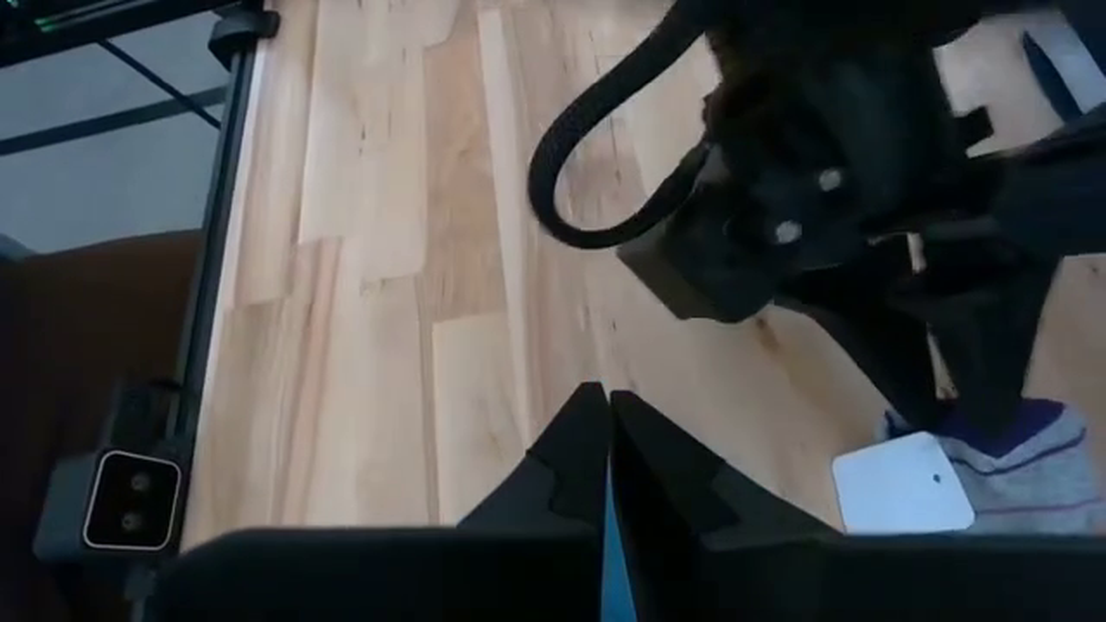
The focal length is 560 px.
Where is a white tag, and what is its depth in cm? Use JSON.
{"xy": [901, 491], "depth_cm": 21.9}
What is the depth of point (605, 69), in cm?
37.3
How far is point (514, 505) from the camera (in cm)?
6.2
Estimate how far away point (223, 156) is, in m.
0.407
